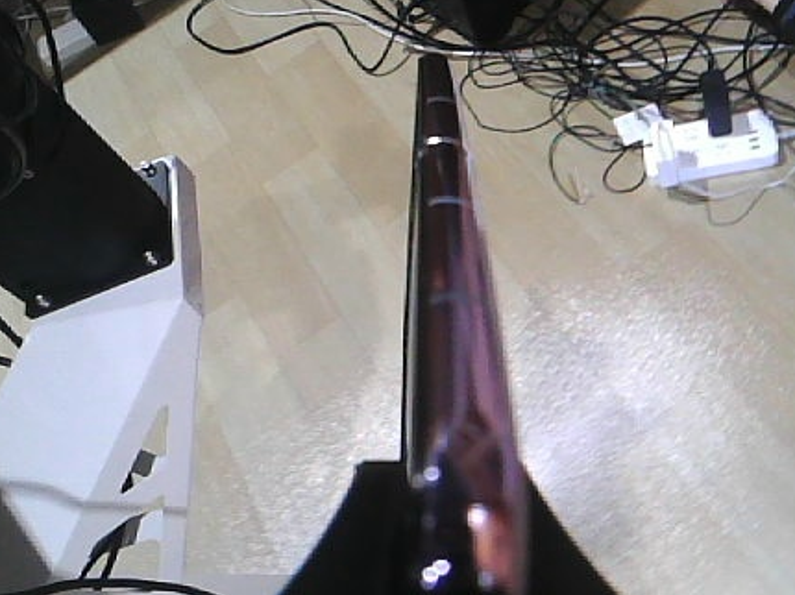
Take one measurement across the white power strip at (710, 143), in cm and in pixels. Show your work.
Actual size ≈ 18.7 cm
Edges: (646, 157), (774, 130)
Size in the image = √((774 - 646)² + (157 - 130)²) = 131 px
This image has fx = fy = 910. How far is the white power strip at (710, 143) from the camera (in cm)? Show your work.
Depth = focal length · actual size / size in the image = 910 · 18.7 / 131 = 129.9 cm
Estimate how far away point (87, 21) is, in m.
0.446
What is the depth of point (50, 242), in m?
0.480
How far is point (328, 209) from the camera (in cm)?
153.2
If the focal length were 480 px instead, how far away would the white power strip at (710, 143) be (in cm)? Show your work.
Depth = focal length · actual size / size in the image = 480 · 18.7 / 131 = 68.5 cm
